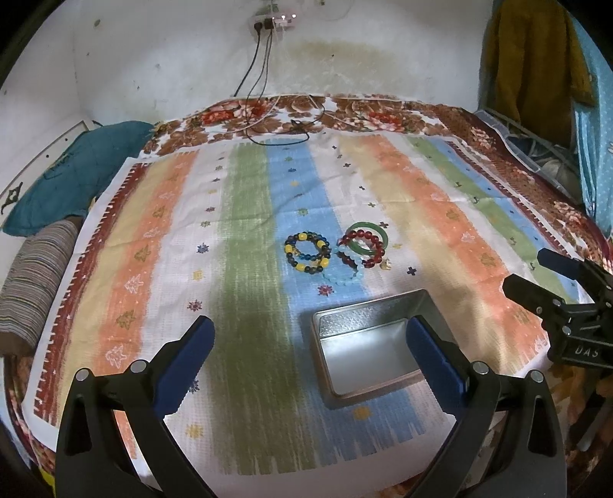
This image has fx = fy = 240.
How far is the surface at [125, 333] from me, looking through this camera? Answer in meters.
That's 0.255 m.
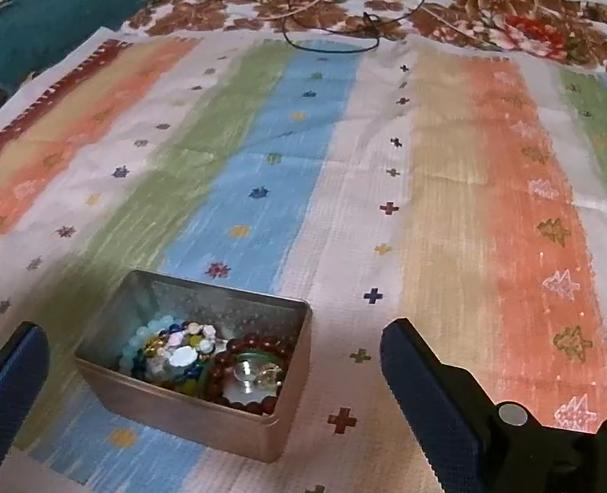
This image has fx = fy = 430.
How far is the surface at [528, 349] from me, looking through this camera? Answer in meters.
That's 0.317 m.
